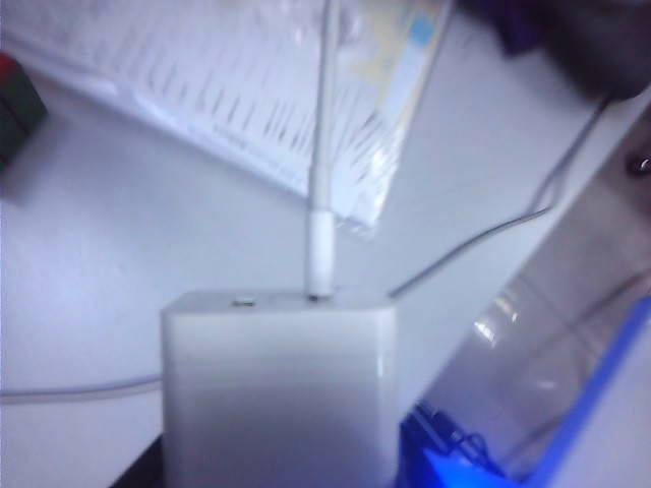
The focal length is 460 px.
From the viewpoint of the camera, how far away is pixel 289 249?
0.973 ft

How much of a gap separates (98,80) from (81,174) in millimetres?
56

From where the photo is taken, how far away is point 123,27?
0.919ft

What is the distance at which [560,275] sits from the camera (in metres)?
1.298

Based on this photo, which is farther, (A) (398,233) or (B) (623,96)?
(B) (623,96)

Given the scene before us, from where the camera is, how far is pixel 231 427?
0.076 m

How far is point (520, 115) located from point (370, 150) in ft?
0.467

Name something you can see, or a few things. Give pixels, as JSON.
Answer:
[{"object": "Type-C charging cable", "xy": [322, 153]}]

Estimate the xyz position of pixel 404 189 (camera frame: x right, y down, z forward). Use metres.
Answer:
(0.050, -0.040, 0.330)

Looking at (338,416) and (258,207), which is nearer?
(338,416)

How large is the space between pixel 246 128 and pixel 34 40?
0.421 feet

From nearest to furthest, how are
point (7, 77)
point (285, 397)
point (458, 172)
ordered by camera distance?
point (285, 397)
point (7, 77)
point (458, 172)

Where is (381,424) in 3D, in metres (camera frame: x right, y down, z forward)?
(0.009, 0.032, 0.083)

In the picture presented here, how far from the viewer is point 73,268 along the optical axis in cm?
25.7

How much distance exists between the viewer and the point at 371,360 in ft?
0.262

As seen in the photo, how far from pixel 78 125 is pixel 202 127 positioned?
0.070m

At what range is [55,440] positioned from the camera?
241mm

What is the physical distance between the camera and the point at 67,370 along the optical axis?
24.8cm
